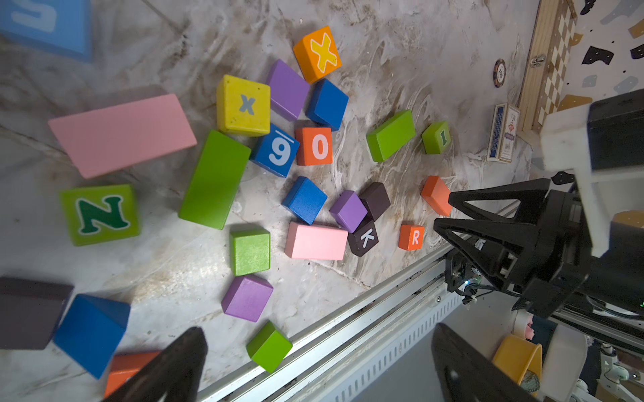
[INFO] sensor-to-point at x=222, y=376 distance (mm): 199
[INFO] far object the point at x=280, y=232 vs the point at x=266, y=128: point at x=280, y=232
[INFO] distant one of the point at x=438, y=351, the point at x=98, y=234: point at x=98, y=234
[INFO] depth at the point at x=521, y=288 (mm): 194
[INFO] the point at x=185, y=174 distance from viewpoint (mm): 159
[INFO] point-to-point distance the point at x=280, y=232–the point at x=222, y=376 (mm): 128
